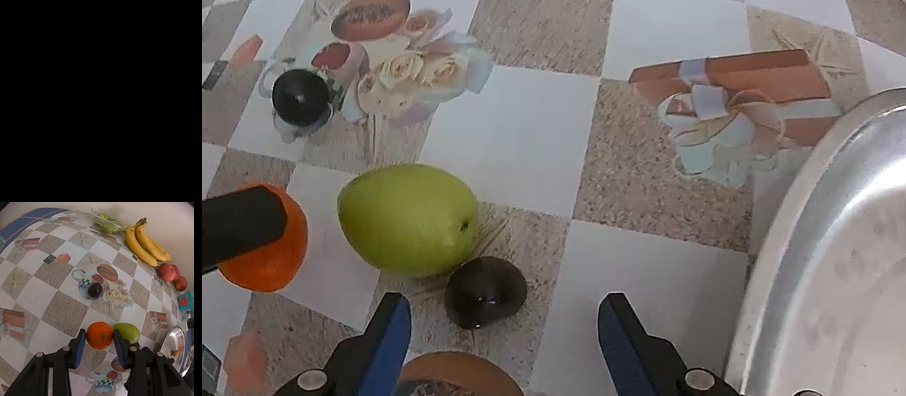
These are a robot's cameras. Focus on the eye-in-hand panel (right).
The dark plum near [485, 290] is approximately 27 millimeters in width.
